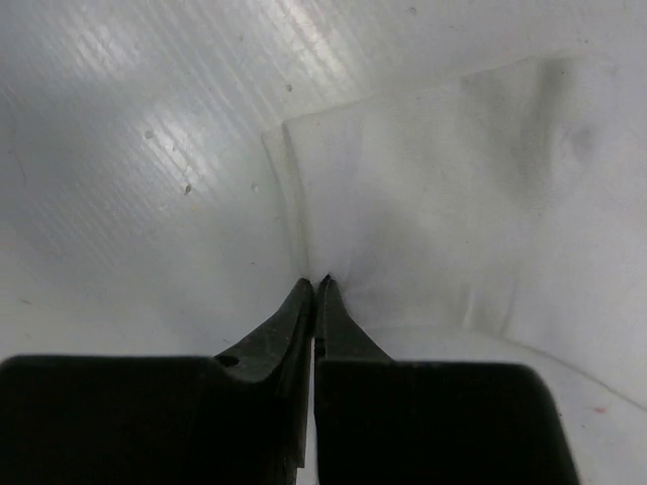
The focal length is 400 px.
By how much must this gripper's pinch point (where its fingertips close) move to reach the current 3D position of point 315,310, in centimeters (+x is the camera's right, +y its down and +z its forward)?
(0.1, 0.2, -3.4)

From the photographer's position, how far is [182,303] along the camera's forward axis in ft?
0.50

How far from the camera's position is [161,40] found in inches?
5.04

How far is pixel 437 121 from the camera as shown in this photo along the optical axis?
14.1 cm

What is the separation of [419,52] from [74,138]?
4.76 inches

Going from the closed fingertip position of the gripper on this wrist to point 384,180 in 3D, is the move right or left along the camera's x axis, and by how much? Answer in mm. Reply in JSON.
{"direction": "right", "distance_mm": 25}

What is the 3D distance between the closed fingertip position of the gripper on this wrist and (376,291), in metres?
0.02

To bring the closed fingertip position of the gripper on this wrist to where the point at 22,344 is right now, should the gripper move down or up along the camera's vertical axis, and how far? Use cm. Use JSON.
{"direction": "down", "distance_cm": 2.1}

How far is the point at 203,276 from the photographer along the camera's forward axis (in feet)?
0.49

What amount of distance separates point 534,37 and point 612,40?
0.03 m

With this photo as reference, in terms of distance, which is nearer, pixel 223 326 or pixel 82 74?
pixel 82 74

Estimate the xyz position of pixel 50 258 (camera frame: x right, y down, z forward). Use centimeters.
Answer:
(-10.3, 0.6, 14.3)

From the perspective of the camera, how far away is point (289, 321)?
10.1cm

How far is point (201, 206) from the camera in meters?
0.14

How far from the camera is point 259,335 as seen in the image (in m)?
0.09

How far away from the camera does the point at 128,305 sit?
0.15 metres

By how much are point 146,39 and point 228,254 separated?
7.6 centimetres

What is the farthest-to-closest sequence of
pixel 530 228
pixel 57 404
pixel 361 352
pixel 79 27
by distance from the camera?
pixel 530 228, pixel 79 27, pixel 361 352, pixel 57 404

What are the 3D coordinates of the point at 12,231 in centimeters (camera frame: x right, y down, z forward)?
(-11.4, -0.3, 14.0)

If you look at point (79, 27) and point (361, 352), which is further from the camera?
point (79, 27)

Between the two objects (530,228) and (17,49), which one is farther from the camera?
(530,228)

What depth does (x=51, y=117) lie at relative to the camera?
131mm

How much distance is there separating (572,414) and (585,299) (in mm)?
57

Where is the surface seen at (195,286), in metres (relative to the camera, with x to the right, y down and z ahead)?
(-0.052, 0.017, 0.150)

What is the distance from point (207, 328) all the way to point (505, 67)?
0.15 meters

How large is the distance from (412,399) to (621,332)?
0.606ft

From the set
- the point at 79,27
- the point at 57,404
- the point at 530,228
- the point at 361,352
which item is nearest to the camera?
the point at 57,404
